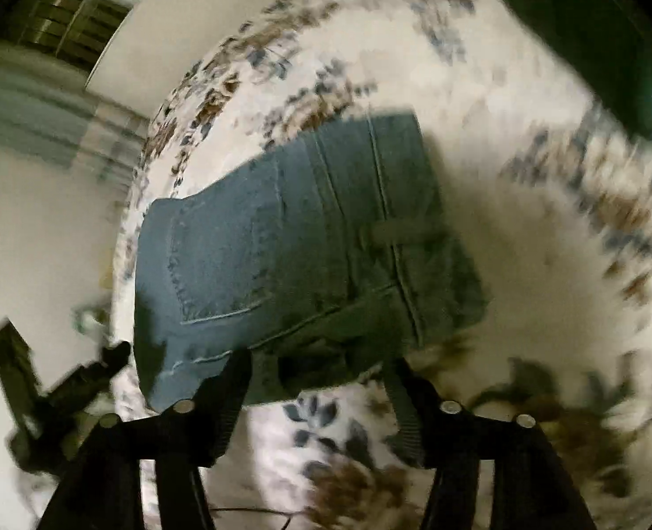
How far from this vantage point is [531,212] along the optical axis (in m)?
0.113

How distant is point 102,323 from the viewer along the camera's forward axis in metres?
1.034

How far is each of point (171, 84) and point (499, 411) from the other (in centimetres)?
163.4

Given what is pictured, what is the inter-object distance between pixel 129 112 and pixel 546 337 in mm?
1801

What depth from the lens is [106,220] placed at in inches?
56.12

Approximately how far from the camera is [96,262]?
1.313m

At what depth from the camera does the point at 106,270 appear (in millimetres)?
1204

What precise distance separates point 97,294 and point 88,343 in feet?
1.342

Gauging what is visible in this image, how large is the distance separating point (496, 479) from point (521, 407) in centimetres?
7.1

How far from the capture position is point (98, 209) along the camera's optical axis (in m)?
1.373

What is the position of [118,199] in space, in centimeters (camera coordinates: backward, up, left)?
(-152.4, 50.5, 150.8)

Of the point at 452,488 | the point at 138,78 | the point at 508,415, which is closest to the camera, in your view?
the point at 452,488

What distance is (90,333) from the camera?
38.07 inches

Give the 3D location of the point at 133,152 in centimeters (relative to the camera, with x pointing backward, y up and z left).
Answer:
(-123.3, 69.7, 114.2)

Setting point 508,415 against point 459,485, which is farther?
point 508,415

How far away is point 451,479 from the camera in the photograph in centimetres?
4.4

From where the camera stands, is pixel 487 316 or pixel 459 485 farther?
pixel 487 316

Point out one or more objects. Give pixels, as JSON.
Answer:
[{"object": "pants", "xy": [300, 256]}]
